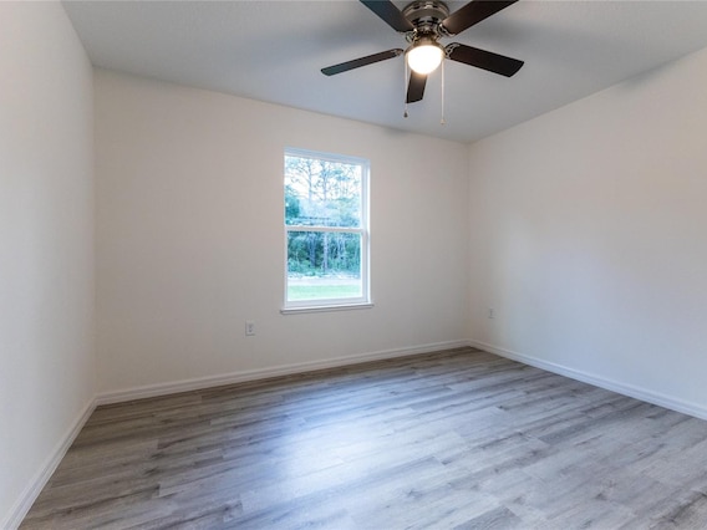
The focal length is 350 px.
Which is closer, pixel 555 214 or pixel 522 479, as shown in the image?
pixel 522 479

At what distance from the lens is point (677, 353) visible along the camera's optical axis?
2.38m

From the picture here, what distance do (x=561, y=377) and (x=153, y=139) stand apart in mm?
4050

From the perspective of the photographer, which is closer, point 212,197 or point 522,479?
point 522,479

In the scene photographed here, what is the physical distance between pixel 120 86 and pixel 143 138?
0.39 meters

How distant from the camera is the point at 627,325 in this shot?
266cm

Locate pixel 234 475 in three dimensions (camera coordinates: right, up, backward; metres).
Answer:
(-0.60, -1.07, -1.80)

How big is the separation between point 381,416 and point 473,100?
2718 millimetres

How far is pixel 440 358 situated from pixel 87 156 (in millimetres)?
3531

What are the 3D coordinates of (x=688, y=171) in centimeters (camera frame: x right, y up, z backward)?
(235, 66, -231)

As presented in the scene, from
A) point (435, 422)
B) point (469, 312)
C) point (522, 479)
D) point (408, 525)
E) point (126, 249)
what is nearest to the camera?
point (408, 525)

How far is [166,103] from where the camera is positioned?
2853 mm

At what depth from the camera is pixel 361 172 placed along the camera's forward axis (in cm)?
371

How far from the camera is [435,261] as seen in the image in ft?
13.3

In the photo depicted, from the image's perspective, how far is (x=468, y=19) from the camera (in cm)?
167

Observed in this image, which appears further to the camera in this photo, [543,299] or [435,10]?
[543,299]

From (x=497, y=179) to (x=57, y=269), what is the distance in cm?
387

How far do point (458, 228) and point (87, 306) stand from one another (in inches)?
143

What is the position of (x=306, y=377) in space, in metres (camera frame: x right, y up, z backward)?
(-0.42, -1.03, -3.20)

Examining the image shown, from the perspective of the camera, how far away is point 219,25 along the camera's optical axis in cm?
213

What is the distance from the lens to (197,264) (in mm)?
2969

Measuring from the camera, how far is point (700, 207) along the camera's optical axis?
2.26m

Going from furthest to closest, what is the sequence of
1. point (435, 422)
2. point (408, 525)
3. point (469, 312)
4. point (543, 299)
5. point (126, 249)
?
point (469, 312) > point (543, 299) > point (126, 249) > point (435, 422) > point (408, 525)
